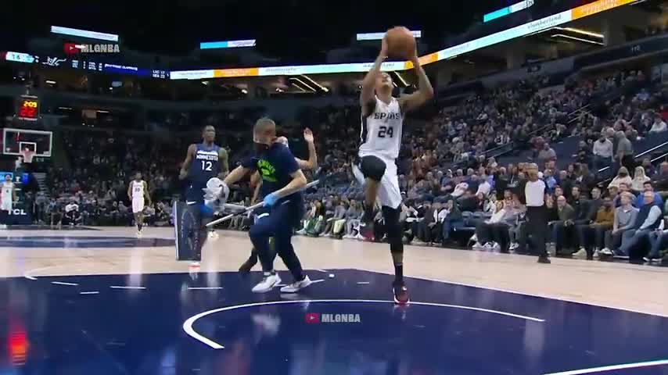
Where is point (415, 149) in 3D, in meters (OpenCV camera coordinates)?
(2.84, -1.32, 22.17)

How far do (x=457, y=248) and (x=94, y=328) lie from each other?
9360 mm

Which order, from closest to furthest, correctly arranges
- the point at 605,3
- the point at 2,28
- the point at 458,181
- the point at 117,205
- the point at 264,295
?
the point at 264,295
the point at 458,181
the point at 605,3
the point at 117,205
the point at 2,28

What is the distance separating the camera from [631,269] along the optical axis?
7930mm

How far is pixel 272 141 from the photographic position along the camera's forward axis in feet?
16.9

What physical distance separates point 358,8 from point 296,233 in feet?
62.9

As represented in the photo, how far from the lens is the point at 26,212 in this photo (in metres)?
21.3

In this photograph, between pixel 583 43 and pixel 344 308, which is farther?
pixel 583 43

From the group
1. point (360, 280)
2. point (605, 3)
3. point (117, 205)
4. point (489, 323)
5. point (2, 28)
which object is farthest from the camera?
point (2, 28)

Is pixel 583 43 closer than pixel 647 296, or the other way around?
pixel 647 296

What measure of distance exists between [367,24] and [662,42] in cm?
1660

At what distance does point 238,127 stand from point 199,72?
420 centimetres

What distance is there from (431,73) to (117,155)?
16.9 meters

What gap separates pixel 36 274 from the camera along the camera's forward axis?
20.0 ft

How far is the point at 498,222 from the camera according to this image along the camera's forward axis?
11.5 meters

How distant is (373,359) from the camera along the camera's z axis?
300cm

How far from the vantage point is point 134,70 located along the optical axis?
36.3 metres

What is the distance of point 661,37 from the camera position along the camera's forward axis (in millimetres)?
19812

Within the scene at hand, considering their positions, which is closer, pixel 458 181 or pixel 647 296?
pixel 647 296

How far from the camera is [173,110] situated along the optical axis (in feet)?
125

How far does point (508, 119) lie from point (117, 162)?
68.7 ft

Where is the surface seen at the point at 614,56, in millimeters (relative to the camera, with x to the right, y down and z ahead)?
(9374, -4380, 21344)

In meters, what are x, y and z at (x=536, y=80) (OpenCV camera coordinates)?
(7.45, -3.94, 23.53)
